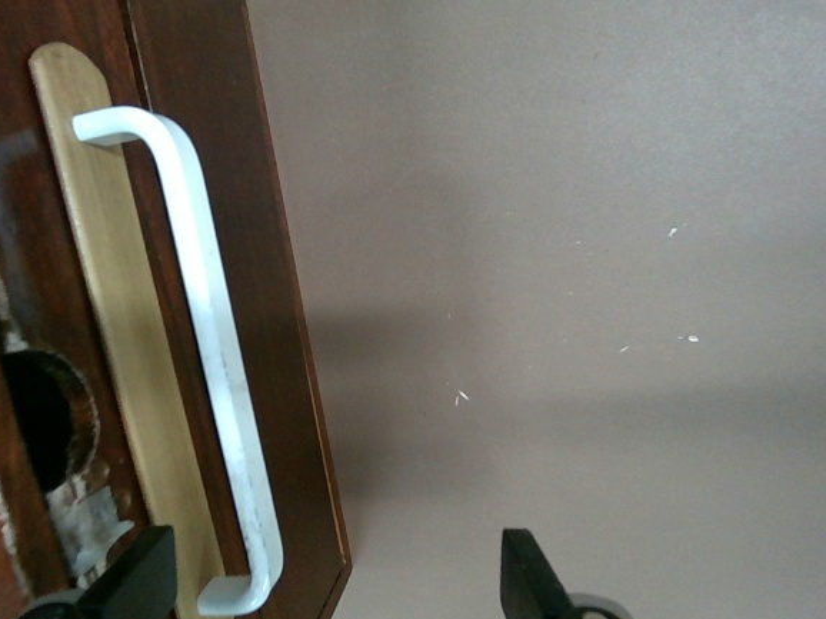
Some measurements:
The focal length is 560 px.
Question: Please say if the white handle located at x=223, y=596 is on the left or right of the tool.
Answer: Going by the photo, left.

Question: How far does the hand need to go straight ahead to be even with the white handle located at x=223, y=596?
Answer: 0.8 in in the pointing direction.

